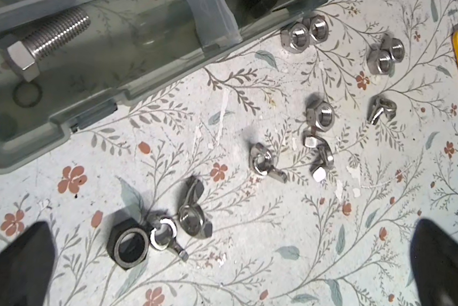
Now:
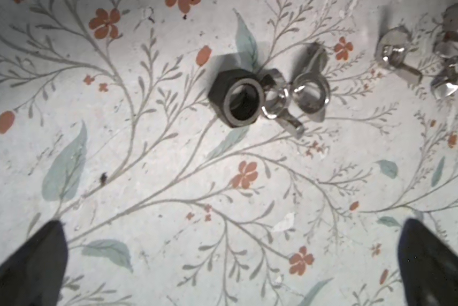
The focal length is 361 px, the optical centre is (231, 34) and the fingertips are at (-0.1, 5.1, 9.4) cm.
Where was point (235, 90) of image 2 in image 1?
[123, 240]
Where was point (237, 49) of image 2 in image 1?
[124, 204]
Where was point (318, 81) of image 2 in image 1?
[194, 208]
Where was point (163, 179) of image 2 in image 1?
out of view
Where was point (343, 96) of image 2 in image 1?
[229, 207]
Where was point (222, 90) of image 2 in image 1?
[113, 243]
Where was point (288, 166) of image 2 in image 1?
[191, 281]
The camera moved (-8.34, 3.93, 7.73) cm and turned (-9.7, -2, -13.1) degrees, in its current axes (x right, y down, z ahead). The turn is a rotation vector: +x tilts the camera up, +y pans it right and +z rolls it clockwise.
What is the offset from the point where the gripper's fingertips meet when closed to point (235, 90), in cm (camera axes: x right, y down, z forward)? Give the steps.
In image 1: (123, 240)
Lens distortion: small
Corrected for the turn = (123, 240) rotated by (9.7, 2, 13.1) degrees = (110, 139)
Parallax in x = 110 - 235 = -125 px
Pixels from centre = 110 - 231 = -121 px
Depth = (focal length * move right - pixels from centre * move ahead) / parallax = (361 * (-8.34) - (-121) * 7.73) / (-125) = (-3010.74 - (-935.33)) / (-125) = -2075.41 / (-125) = 16.6 cm
Right of the camera: about 0.2 cm
Down from the camera: about 2.4 cm
Offset = (right, down, depth) - fingertips = (0.2, 2.4, 16.6) - (-0.1, 5.1, 9.4) = (0.3, -2.7, 7.2) cm
Would closing now pinch that exact spot? no
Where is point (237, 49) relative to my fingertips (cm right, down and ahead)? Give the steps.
In image 1: (124, 204)
Lens distortion: small
Corrected for the turn = (124, 204) rotated by (9.7, 2, 13.1) degrees = (116, 109)
Parallax in x = 116 - 237 = -121 px
Pixels from centre = 116 - 231 = -115 px
Depth = (focal length * move right - pixels from centre * move ahead) / parallax = (361 * (-8.34) - (-115) * 7.73) / (-121) = (-3010.74 - (-888.95)) / (-121) = -2121.79 / (-121) = 17.5 cm
Right of the camera = (x - centre x) * depth / focal length = (237 - 231) * 17.5 / 361 = 0.3 cm
Down from the camera = (y - centre y) * depth / focal length = (49 - 34) * 17.5 / 361 = 0.7 cm
Offset = (right, down, depth) - fingertips = (0.3, 0.7, 17.5) - (-0.1, 5.1, 9.4) = (0.4, -4.4, 8.1) cm
Would closing now pinch that exact spot? no
